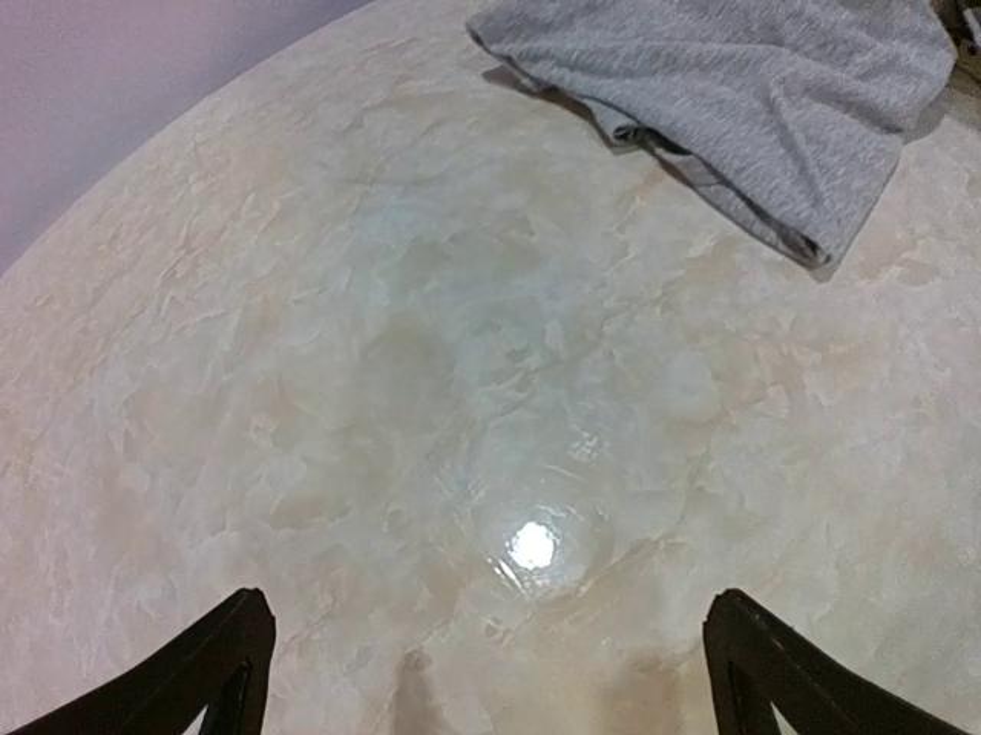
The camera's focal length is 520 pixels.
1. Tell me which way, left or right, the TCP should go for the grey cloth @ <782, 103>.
Right
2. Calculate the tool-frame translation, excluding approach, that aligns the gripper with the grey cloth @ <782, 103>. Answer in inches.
6.0 in to the right, then 4.5 in up
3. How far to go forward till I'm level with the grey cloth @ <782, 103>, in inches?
7.6 in
